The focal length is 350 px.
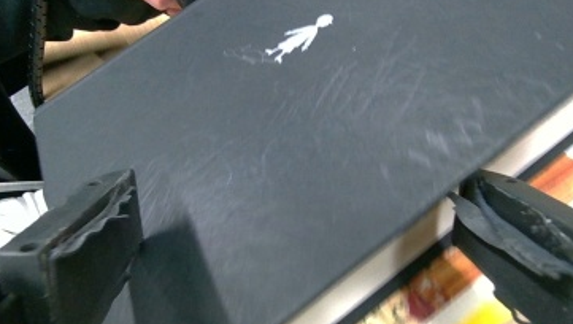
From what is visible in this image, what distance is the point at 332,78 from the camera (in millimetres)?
117

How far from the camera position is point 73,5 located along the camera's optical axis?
0.269m

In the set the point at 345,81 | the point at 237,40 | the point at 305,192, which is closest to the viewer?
the point at 305,192

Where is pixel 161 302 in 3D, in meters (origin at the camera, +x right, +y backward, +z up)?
(-0.033, -0.088, -0.036)

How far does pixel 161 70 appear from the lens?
0.161m

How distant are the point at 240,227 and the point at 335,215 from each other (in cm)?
2.6

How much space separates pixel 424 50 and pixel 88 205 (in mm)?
104

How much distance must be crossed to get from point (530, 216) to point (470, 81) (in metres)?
0.042

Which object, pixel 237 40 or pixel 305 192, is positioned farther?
pixel 237 40

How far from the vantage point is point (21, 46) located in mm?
314

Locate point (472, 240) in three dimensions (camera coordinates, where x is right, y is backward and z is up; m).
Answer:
(0.042, -0.081, -0.018)

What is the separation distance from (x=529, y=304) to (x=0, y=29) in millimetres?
409

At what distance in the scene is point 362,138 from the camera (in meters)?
0.097

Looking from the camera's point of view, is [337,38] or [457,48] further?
[337,38]

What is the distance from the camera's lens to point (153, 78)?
16.0 cm

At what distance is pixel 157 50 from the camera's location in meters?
0.170

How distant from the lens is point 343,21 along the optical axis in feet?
0.451

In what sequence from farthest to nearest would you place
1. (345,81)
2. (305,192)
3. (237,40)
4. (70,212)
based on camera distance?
(237,40)
(345,81)
(305,192)
(70,212)

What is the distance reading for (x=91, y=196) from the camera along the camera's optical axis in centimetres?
7.5

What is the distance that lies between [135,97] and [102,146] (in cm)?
3.0

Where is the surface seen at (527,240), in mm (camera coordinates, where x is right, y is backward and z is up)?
(48, -72, -16)

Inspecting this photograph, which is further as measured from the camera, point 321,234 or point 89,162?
point 89,162

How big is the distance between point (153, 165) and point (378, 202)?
7.8cm
